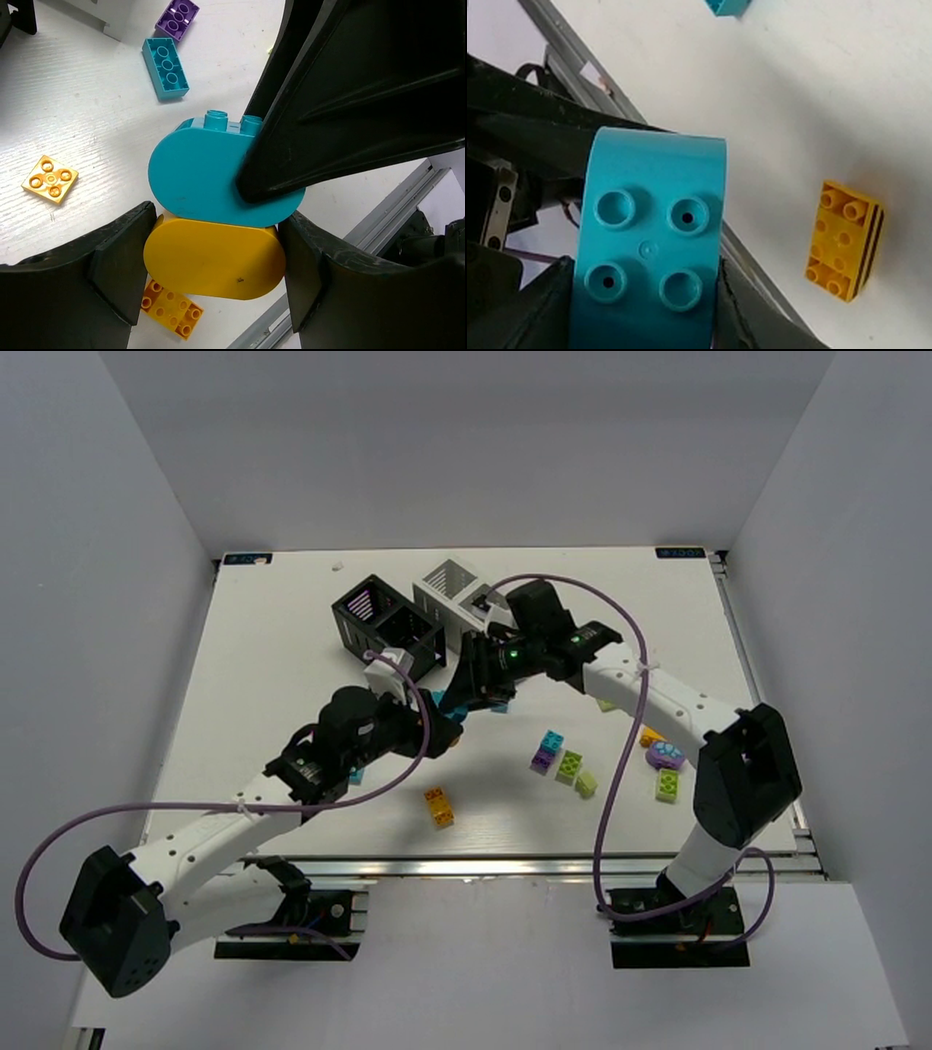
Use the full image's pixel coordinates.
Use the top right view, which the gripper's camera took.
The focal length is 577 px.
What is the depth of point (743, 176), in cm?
38.9
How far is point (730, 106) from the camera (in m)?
0.383
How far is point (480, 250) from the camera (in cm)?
20.0
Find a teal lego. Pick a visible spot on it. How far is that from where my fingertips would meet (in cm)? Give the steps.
Where the fingertips would meet: pixel (646, 269), depth: about 14.9 cm
Teal lego: pixel (642, 271), depth: about 12.7 cm
Ahead = object depth - fingertip depth = 12.7 - 14.9 = -2.2 cm
Right of the fingertips: about 0.0 cm
Down from the fingertips: about -0.2 cm
Total distance = sqrt(ahead^2 + right^2 + down^2) = sqrt((-2.2)^2 + 0.0^2 + (-0.2)^2) = 2.2 cm
